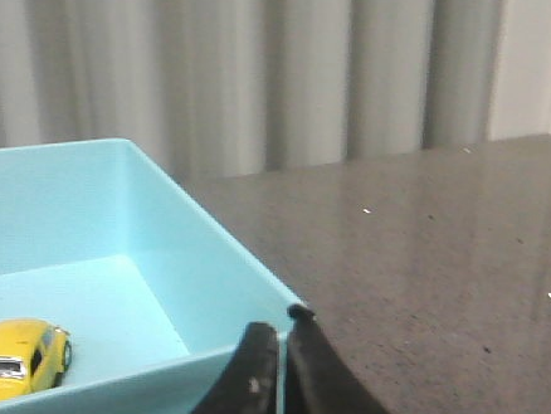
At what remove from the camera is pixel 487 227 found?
2.118 feet

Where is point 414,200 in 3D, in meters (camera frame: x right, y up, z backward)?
(0.160, 0.007, -0.712)

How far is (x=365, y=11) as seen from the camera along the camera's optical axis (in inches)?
30.11

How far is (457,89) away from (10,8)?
56.0cm

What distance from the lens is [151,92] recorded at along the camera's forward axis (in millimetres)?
689

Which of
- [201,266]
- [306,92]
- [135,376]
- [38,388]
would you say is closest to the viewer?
[135,376]

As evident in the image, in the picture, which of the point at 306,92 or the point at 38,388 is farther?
the point at 306,92

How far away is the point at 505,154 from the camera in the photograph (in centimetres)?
92.7

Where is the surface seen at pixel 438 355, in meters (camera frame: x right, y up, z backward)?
(0.110, -0.100, -0.418)

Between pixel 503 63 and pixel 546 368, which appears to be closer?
pixel 546 368

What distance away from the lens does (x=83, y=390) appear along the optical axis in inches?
7.76

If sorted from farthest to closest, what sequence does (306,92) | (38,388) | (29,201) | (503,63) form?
1. (503,63)
2. (306,92)
3. (29,201)
4. (38,388)

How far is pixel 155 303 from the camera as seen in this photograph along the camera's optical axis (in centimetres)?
43.4

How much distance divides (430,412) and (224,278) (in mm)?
151

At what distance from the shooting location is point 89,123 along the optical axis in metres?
0.673

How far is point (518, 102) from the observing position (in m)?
0.883

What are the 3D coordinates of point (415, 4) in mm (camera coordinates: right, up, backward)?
(176, 253, -785)

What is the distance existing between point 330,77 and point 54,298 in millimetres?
461

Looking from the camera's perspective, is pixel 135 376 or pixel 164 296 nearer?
pixel 135 376

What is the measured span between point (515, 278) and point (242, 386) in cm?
50.1

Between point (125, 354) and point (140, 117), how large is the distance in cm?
37.2

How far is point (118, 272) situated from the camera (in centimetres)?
47.4

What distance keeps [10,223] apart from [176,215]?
15.7cm
